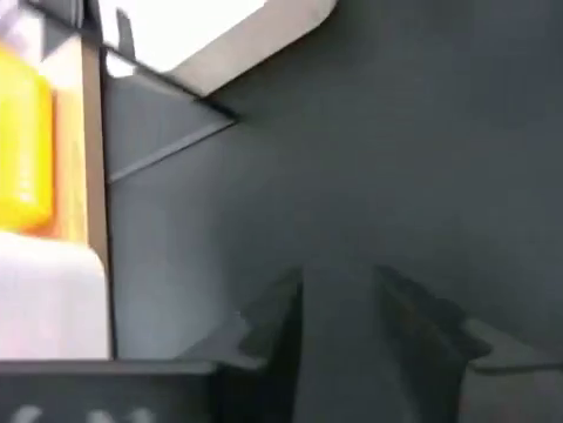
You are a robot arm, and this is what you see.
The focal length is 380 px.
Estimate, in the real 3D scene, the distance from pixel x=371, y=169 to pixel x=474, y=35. 11.3 cm.
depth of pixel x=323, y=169 29.7 cm.
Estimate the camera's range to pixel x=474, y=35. 24.9 cm.
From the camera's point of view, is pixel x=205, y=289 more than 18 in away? No.
